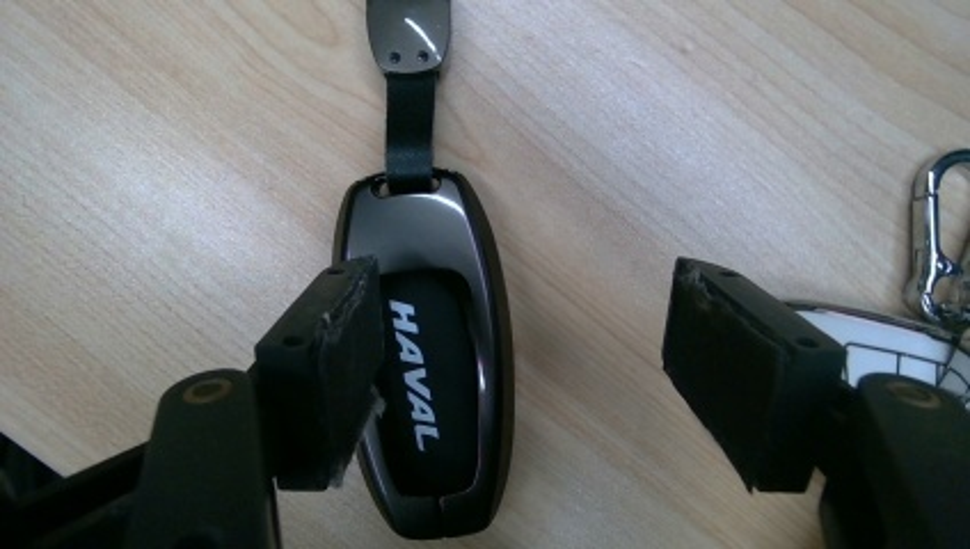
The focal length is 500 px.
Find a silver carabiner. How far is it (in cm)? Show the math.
Position in the image: (934, 268)
Edge pixels: (936, 158), (936, 323)
Span in the image = 323 - 158 = 165 px
Real span: about 4.3 cm
Distance = focal length * real span / span in the image = 500 * 4.3 / 165 = 13.0 cm
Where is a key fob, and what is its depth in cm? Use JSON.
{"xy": [435, 444], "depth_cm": 11.2}
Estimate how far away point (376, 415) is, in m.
0.113
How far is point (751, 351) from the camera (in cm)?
7.2
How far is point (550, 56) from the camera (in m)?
0.129
